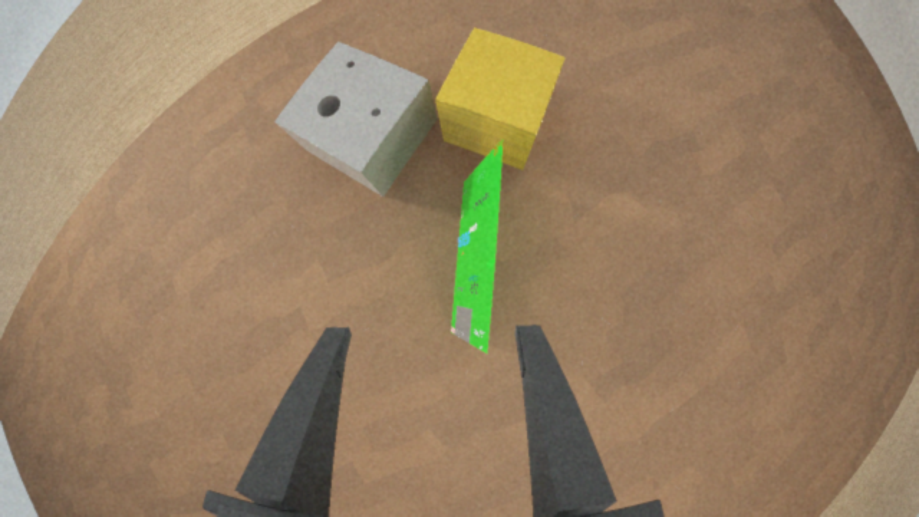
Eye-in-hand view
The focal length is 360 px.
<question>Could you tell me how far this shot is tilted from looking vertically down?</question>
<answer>6 degrees</answer>
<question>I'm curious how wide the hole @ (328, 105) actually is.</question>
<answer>1.5 centimeters</answer>
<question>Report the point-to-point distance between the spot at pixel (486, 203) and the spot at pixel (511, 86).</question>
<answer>6.7 centimeters</answer>
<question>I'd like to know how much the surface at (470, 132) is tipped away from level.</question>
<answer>90 degrees</answer>
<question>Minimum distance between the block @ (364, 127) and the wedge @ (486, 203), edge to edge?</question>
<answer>4.0 centimeters</answer>
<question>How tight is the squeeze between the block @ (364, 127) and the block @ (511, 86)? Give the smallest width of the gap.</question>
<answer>1.1 centimeters</answer>
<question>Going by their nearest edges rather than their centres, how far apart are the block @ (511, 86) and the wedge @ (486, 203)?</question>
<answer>1.6 centimeters</answer>
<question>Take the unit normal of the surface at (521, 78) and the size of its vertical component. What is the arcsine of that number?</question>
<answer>90 degrees</answer>
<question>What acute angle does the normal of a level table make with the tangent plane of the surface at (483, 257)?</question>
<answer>16 degrees</answer>
